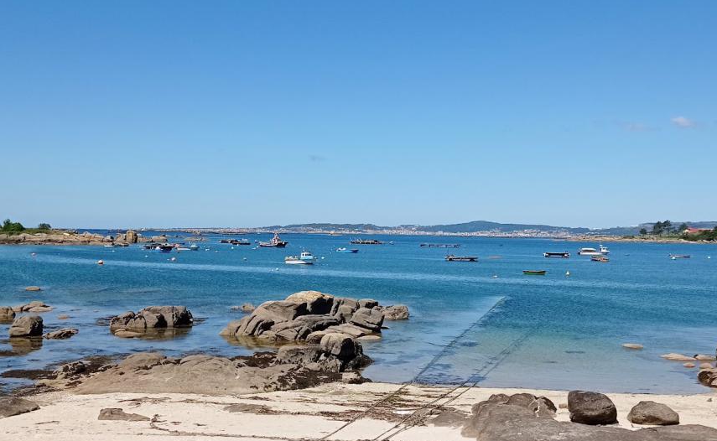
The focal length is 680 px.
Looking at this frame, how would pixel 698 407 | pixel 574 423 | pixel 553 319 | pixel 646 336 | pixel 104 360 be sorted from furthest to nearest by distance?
pixel 553 319 > pixel 646 336 > pixel 104 360 > pixel 698 407 > pixel 574 423

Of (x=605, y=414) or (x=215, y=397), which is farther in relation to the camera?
(x=215, y=397)

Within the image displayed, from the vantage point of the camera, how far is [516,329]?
1712 inches

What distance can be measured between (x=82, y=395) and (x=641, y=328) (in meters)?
35.1

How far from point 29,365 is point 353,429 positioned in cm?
1819

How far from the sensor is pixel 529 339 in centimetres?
3874

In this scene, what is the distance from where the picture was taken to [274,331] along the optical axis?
127ft

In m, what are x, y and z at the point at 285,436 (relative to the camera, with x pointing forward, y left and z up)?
(16.79, 1.83, -5.44)

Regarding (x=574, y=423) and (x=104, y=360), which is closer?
(x=574, y=423)

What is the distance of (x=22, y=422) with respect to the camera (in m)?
17.9

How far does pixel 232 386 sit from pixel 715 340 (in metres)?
30.0

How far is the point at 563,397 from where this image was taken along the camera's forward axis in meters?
22.9

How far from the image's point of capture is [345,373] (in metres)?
26.9

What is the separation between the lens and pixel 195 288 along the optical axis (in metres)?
68.8

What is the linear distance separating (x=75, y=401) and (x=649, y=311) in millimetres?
45535

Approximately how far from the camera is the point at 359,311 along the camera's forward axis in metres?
42.9

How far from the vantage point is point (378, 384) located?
85.3 feet

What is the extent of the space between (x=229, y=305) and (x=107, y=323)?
480 inches

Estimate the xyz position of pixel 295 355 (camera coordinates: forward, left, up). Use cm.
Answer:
(2901, 270, -584)

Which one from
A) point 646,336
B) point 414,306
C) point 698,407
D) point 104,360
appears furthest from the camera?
point 414,306

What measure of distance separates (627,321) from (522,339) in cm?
1239

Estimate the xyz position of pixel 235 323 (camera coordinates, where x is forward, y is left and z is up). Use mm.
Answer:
(40956, 7448, -6276)

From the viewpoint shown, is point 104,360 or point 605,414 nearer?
point 605,414
